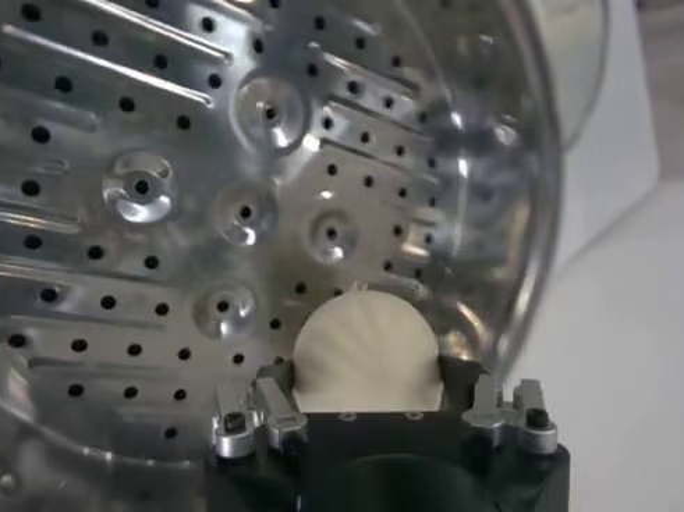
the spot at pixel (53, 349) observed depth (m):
0.214
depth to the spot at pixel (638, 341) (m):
0.447
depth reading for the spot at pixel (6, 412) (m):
0.203
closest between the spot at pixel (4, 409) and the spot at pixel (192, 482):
spot at pixel (4, 409)
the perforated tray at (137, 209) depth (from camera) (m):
0.218
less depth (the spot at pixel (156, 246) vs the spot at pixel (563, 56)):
spot at pixel (156, 246)
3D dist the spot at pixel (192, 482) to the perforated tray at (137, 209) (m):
0.147
